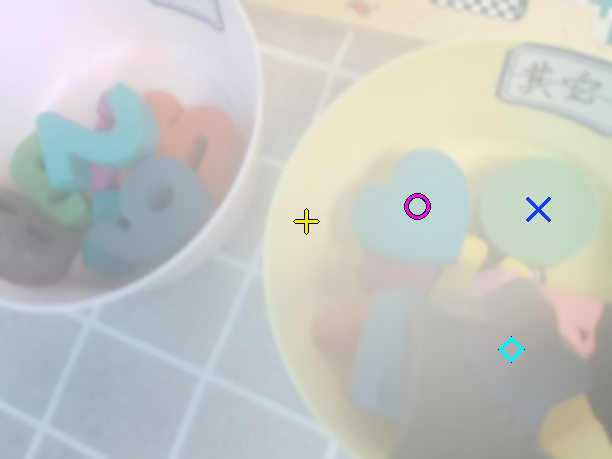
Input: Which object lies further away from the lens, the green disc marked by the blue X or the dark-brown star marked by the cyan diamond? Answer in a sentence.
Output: Of the two, the green disc marked by the blue X and the dark-brown star marked by the cyan diamond, the farther is the green disc.
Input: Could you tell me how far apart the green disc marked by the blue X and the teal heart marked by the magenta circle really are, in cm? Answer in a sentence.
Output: In the real scene, the green disc marked by the blue X and the teal heart marked by the magenta circle are separated by 3.7 centimetres, point to point.
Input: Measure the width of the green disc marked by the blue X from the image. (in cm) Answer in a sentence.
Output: The green disc marked by the blue X is roughly 3.3 centimetres across.
